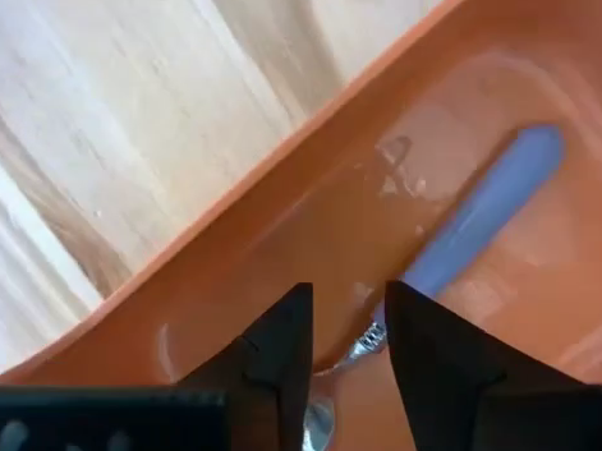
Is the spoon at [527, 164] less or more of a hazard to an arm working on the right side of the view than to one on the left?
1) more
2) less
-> 1
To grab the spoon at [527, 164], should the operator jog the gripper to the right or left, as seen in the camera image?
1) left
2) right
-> 2
